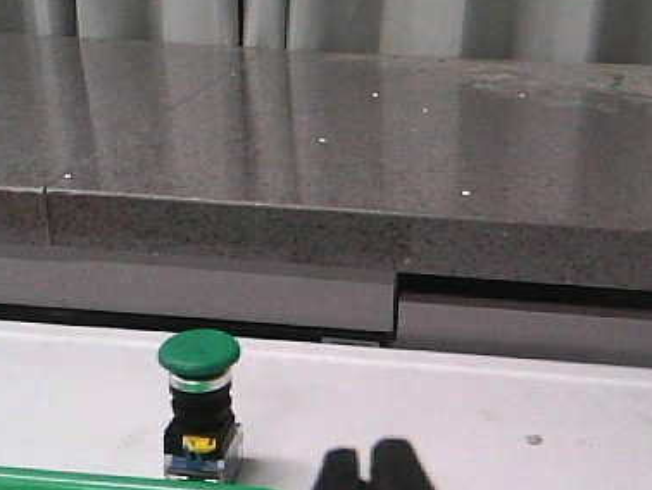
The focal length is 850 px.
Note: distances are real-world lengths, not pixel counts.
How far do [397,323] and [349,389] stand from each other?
74mm

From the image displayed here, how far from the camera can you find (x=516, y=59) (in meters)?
1.003

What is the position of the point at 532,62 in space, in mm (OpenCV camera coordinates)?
(241, -213, 996)

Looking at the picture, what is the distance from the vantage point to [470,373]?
526 mm

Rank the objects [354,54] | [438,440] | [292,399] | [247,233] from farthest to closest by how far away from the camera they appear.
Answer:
[354,54], [247,233], [292,399], [438,440]

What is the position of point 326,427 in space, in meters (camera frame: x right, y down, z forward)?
(0.000, 0.102, 0.473)

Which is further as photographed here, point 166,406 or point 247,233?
point 247,233

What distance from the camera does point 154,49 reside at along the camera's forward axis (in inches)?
39.58

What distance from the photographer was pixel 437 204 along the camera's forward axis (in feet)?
1.749

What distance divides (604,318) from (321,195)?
0.197 metres

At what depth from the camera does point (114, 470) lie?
1.435 feet

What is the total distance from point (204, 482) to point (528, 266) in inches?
9.25

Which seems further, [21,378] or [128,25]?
[128,25]

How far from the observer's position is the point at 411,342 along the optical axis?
56.4 cm

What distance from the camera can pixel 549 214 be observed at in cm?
51.9

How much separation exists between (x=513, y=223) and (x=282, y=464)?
19.7 centimetres

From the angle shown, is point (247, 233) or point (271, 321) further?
point (271, 321)

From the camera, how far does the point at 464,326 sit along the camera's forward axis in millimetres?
554

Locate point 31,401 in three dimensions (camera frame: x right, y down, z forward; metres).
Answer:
(-0.170, 0.091, 0.498)

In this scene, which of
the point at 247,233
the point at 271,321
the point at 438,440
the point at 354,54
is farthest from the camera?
the point at 354,54

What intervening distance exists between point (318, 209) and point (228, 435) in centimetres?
16.5

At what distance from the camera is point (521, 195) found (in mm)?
553

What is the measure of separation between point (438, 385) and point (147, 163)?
0.842 ft
